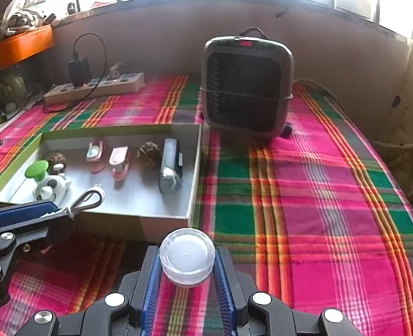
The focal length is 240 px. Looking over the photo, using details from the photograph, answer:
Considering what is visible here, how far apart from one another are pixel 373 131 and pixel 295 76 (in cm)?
30.3

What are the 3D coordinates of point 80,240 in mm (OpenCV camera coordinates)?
(-117, 65, 194)

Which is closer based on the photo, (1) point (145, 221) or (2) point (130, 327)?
(2) point (130, 327)

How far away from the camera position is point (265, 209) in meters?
0.227

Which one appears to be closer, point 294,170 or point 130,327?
point 130,327

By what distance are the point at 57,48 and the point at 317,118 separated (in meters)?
0.733

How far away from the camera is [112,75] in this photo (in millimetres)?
503

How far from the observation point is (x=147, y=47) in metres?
0.570

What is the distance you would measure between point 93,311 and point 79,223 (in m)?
0.144

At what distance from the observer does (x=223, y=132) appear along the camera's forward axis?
1.113ft

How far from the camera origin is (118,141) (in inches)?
11.93

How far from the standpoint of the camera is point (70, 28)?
54.2 cm

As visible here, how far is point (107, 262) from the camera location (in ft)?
0.585

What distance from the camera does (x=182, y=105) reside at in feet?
1.394

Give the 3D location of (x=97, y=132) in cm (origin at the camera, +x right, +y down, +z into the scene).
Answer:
(-14.5, -5.0, 29.6)

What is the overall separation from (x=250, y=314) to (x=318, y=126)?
37.1 cm

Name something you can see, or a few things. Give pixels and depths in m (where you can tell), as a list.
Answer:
- orange tray [12, 47]: 0.406 m
- small clear round jar [186, 261]

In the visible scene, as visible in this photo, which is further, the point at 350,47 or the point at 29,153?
the point at 350,47
